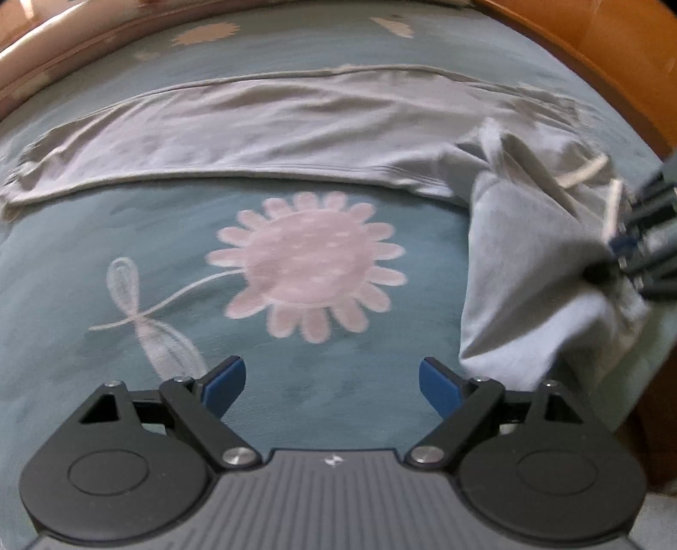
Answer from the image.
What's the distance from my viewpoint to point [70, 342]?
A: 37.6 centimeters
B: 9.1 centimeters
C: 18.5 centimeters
C
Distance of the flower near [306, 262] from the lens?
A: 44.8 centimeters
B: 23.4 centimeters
B
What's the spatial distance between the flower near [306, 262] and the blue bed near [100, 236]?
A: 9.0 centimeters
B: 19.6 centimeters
B
